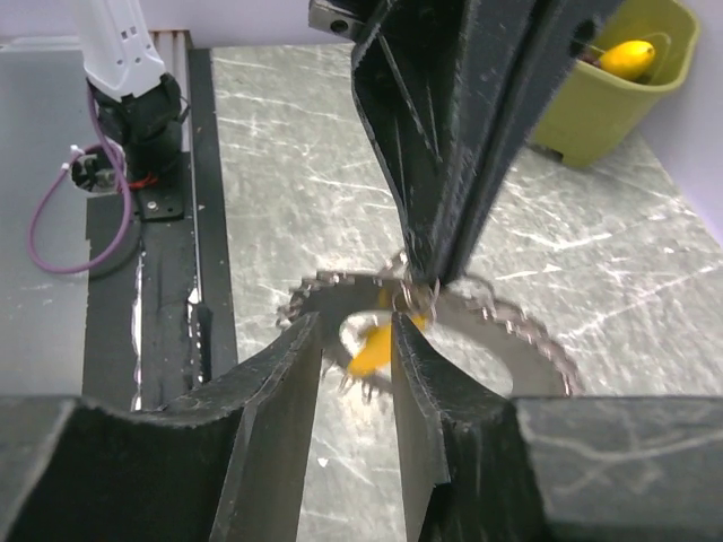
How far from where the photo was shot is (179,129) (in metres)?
0.583

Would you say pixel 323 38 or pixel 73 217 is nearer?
pixel 73 217

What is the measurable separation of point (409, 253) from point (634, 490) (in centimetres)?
12.1

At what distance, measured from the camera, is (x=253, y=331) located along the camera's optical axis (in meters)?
0.505

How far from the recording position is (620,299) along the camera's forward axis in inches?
23.18

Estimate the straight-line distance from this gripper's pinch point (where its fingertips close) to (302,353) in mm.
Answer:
36

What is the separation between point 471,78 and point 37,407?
0.114m

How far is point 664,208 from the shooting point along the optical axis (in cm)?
68.6

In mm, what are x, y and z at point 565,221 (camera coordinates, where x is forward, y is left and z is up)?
(646, -286, 69)

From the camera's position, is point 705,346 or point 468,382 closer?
point 468,382

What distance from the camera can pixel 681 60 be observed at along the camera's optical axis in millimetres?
610

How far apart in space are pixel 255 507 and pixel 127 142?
0.550 metres

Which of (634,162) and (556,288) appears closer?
(556,288)

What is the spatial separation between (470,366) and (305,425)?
422mm

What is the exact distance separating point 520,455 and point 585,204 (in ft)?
2.351

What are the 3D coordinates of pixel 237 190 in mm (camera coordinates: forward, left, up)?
(603, 180, 107)

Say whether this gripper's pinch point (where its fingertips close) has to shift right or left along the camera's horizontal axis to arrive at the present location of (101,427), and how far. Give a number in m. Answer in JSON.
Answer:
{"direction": "left", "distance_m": 0.018}

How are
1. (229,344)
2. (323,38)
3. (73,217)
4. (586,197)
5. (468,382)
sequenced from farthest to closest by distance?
(323,38) > (586,197) > (73,217) > (229,344) > (468,382)

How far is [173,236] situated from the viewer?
55.3cm

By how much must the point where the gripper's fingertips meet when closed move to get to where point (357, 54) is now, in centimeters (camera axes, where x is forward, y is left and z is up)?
(0.6, -0.1, 9.4)

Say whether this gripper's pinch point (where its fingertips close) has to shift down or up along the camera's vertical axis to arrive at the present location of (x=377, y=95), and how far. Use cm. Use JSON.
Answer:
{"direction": "up", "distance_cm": 8.0}

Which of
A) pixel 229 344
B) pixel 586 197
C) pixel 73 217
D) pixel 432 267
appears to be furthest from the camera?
pixel 586 197

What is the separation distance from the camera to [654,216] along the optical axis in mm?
675

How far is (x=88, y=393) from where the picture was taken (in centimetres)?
44.6

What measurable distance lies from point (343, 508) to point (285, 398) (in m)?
0.388

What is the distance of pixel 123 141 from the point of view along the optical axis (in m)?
0.509

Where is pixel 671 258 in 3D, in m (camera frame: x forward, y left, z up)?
(0.637, -0.438, 0.016)
